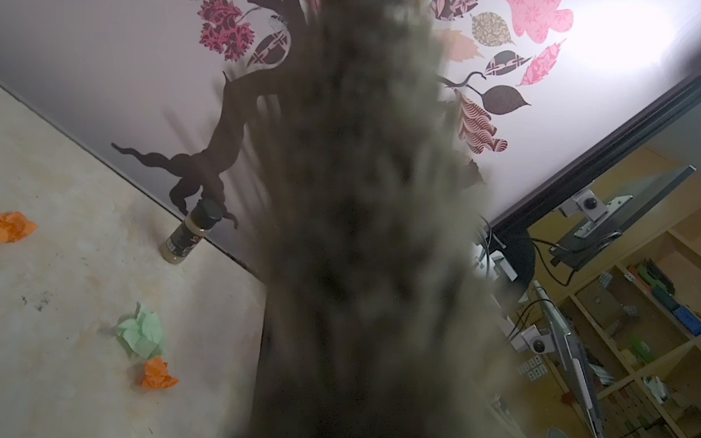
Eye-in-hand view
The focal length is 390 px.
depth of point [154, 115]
67.1 centimeters
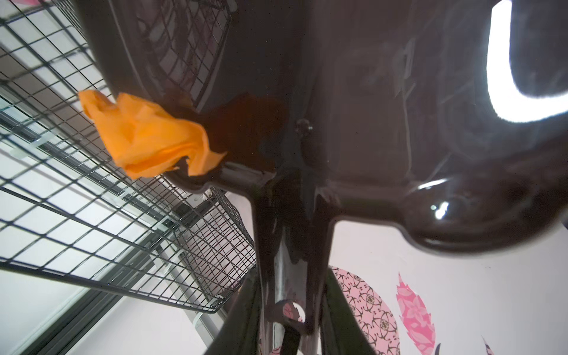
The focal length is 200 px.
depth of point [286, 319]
6.9 centimeters
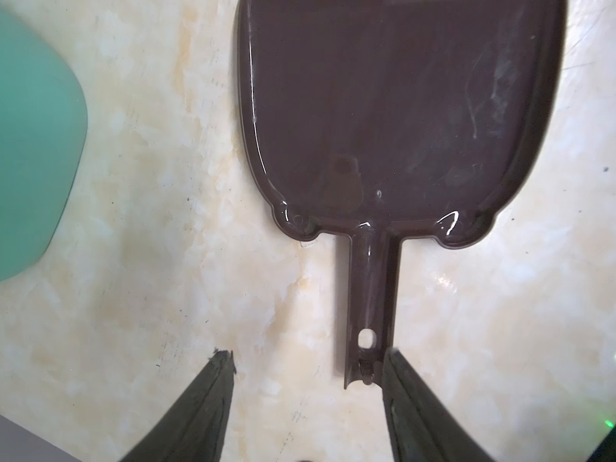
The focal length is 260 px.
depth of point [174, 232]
19.1 centimeters
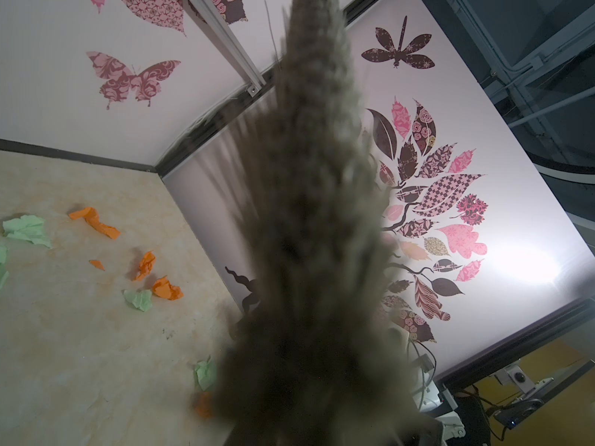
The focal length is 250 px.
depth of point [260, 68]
73.3 centimeters
